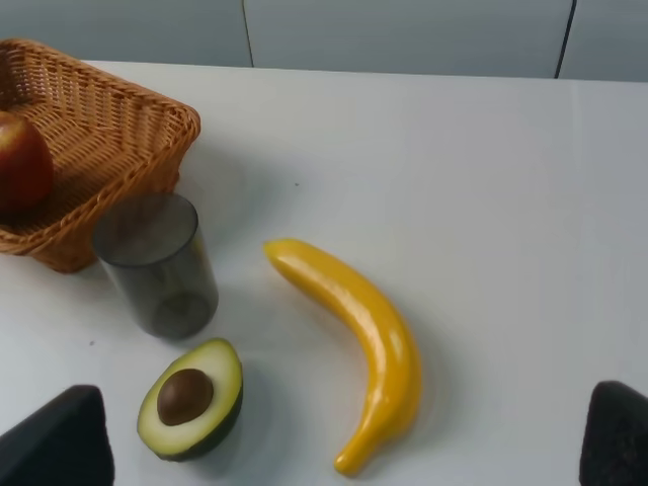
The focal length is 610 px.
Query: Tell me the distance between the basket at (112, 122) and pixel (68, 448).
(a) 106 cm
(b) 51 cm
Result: b
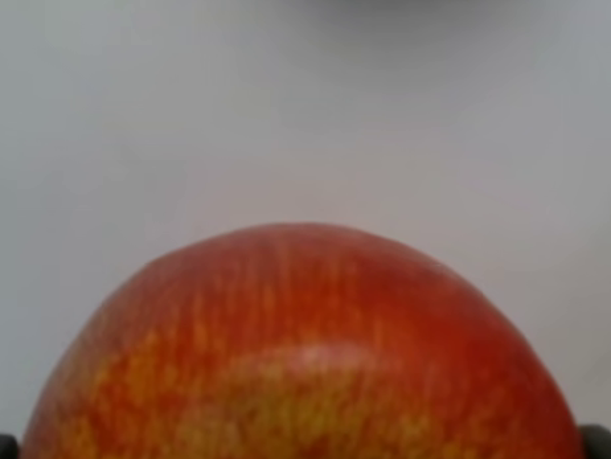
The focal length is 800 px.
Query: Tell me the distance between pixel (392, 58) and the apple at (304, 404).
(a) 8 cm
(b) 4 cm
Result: a
